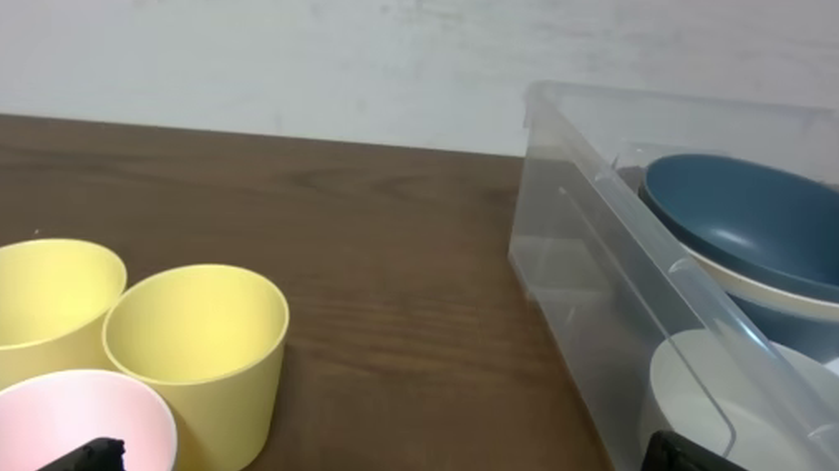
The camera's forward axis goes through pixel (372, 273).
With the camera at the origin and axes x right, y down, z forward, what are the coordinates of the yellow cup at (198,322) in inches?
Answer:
(-3.5, 1.0, 10.8)
